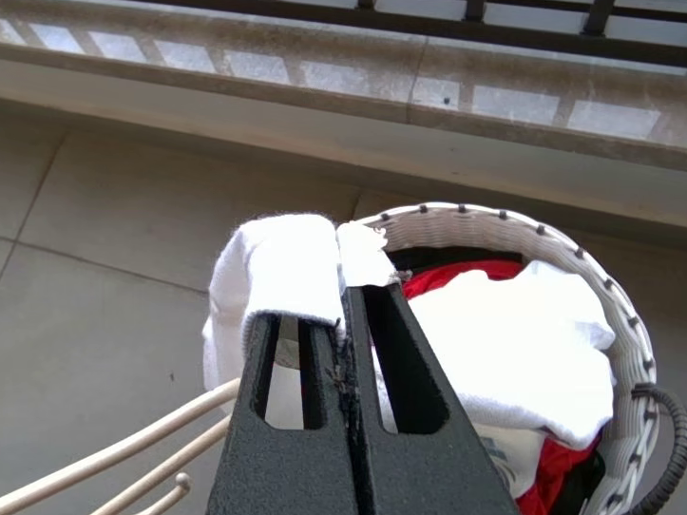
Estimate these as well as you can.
In the real scene, point (355, 1) and point (122, 70) are separated by 363 millimetres, point to point.
In the real scene, point (163, 121) and point (92, 123) are separated by 190 millimetres, point to point.
In the real scene, point (192, 217) and point (62, 219) are separated by 264 millimetres, point to point.
Measured from the camera, point (631, 12) is 701 millimetres away.
The picture puts point (355, 1) at a depth of 766 millimetres.
Looking through the camera, point (163, 121) is about 1039 millimetres away.
The picture puts point (192, 217) at a depth of 1063 millimetres.
